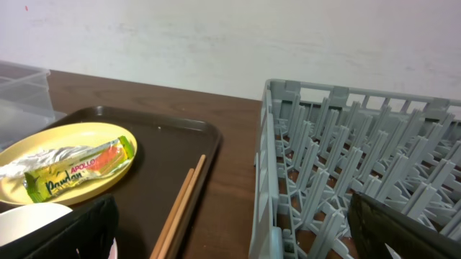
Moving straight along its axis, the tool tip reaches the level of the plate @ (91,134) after 28.6 cm.
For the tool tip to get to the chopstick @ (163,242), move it 7.0 cm left, 14.5 cm down and 10.5 cm forward.
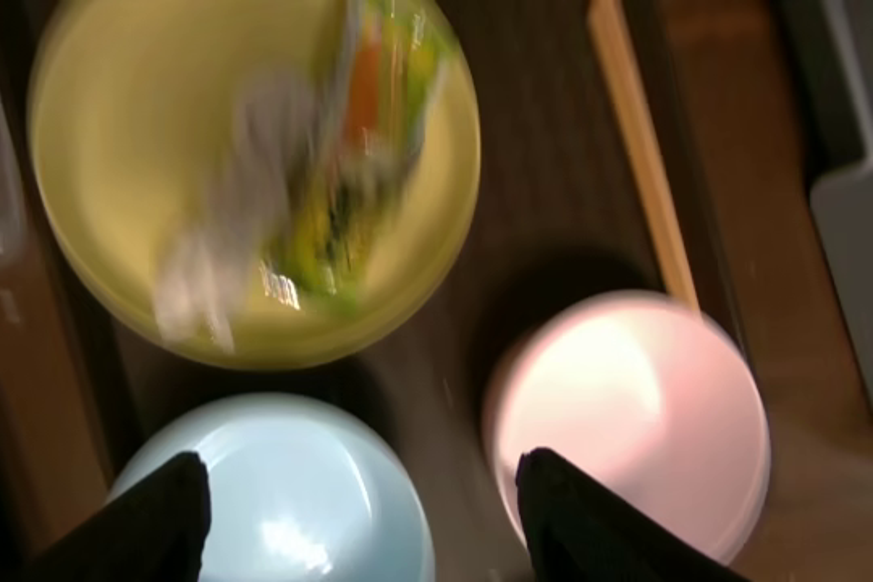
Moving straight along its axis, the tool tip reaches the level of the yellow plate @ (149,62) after 17.3 cm.
